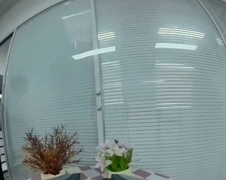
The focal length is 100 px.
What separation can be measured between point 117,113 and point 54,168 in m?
0.447

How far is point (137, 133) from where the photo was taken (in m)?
0.564

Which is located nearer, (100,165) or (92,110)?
(100,165)

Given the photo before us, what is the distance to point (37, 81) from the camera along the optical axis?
747mm

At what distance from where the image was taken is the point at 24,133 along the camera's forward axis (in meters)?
0.642

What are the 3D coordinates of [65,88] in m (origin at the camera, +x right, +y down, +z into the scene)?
(-0.330, -0.024, 0.698)

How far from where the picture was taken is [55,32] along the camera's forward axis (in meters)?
0.862

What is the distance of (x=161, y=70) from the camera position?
655mm

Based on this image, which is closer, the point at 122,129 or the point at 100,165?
the point at 100,165

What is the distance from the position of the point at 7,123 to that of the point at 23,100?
35.6 cm

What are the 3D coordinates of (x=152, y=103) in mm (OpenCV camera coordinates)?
(233, 70, 603)

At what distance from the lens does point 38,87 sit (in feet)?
2.401

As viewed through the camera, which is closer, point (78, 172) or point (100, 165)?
point (100, 165)

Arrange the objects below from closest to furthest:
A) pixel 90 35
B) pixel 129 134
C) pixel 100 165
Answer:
pixel 100 165 < pixel 129 134 < pixel 90 35

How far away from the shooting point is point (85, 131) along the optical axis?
0.604 metres

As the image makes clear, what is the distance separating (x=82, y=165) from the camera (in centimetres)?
50.1

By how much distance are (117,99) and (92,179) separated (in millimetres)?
457

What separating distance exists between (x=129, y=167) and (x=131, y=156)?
0.163ft

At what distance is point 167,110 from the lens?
58.3 cm

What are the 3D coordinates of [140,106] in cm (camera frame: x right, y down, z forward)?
(16.1, 8.9, 60.6)

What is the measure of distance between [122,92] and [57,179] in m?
0.593

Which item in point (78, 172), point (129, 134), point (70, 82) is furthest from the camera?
point (70, 82)

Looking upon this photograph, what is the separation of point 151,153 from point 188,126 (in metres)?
0.283
